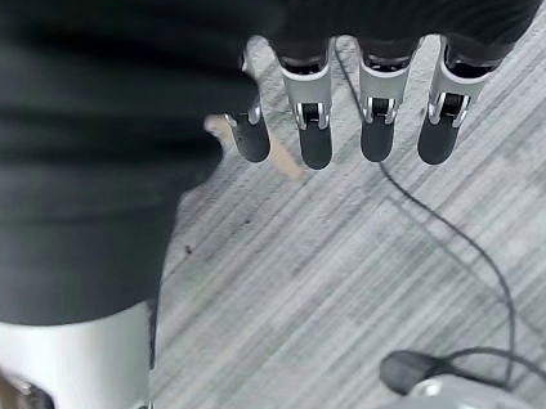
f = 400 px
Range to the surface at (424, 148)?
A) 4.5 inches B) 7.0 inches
B) 7.0 inches

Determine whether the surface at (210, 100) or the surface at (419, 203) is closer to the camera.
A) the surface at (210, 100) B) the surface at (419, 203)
A) the surface at (210, 100)

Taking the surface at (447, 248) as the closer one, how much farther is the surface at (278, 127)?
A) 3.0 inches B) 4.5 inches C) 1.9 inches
B) 4.5 inches

